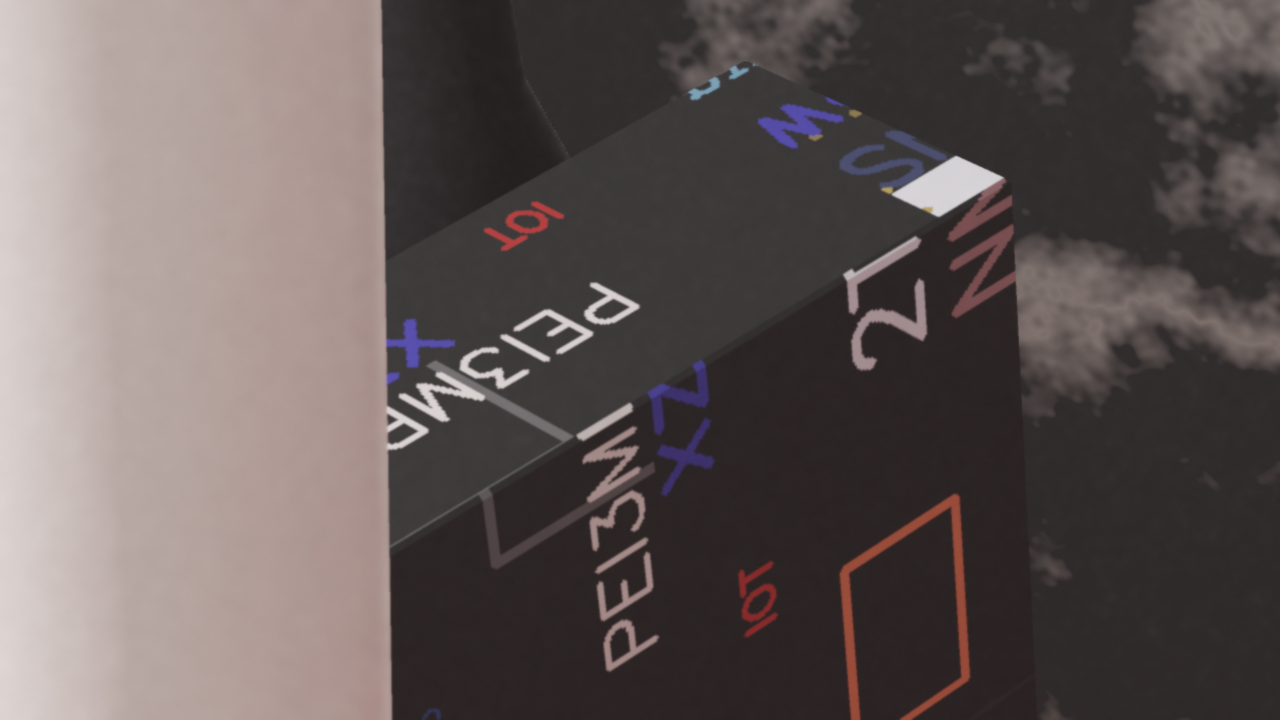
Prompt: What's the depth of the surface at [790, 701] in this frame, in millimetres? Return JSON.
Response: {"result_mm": 719}

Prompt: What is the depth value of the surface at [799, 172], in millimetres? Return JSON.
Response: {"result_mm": 716}

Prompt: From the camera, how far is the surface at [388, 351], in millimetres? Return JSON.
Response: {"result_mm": 684}

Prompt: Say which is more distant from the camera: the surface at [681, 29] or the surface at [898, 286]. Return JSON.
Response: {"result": "surface at [681, 29]"}

